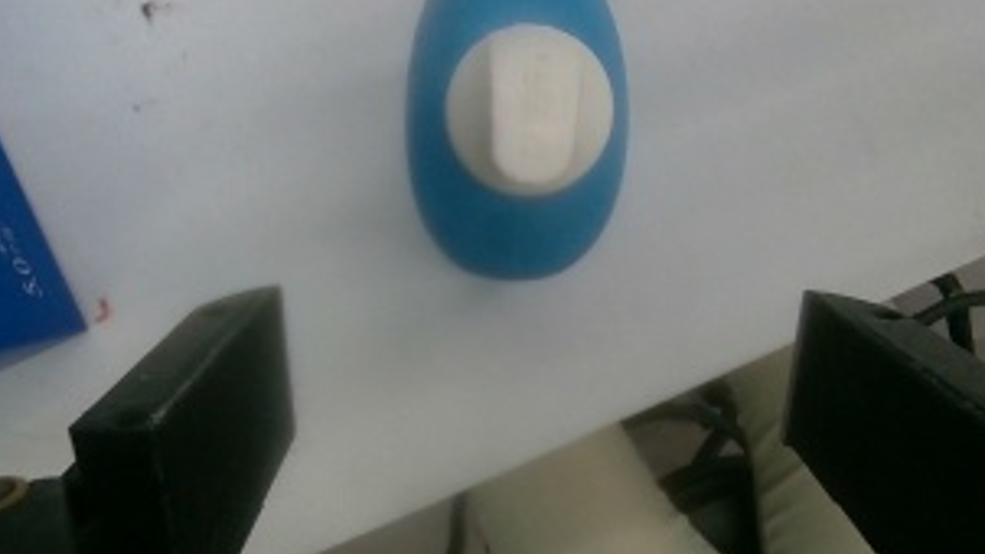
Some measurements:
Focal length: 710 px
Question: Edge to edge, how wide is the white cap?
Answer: 31 mm.

